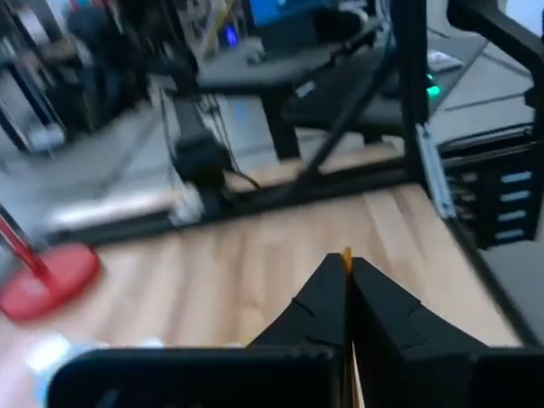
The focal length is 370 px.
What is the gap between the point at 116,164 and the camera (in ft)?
9.92

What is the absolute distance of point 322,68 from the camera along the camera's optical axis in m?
0.91

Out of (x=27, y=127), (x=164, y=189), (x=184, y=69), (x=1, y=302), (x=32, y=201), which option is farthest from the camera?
(x=27, y=127)

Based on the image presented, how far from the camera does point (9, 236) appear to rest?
0.59m

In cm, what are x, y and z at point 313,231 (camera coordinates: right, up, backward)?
(6.7, -4.5, -58.6)

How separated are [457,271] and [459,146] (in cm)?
27.8

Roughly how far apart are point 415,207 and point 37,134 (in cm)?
375.5

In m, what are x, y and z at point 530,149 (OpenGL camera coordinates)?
(0.435, 0.093, -0.572)

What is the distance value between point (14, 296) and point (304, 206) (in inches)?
18.11

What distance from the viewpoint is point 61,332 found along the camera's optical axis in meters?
0.53

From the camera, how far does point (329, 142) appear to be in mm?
572

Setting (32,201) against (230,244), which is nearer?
(230,244)

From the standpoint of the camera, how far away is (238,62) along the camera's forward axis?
0.98 meters

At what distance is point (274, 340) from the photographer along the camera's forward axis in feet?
0.20

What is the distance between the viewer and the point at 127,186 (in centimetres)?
269.3

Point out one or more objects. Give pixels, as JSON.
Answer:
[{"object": "thin brush", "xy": [345, 263]}]

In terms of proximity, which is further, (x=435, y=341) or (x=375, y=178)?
(x=375, y=178)

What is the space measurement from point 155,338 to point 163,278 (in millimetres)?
112
